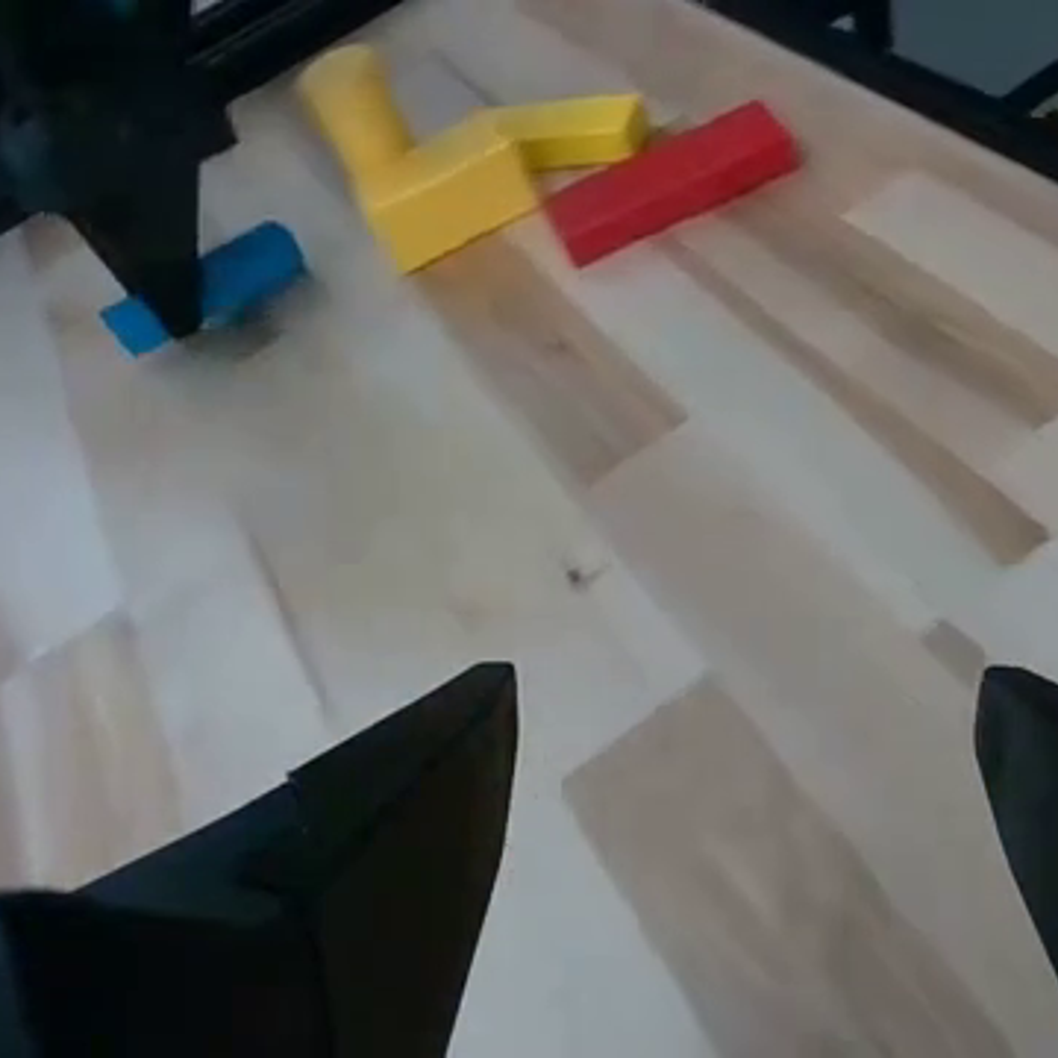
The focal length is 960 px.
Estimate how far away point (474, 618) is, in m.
0.265
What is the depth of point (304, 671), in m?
0.269
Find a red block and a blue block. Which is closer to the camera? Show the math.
Red block: pixel (718, 160), depth ≈ 33.4 cm
Blue block: pixel (254, 265), depth ≈ 36.9 cm
Compare the depths: 33.4 < 36.9
Answer: red block
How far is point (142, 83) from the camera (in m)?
0.260
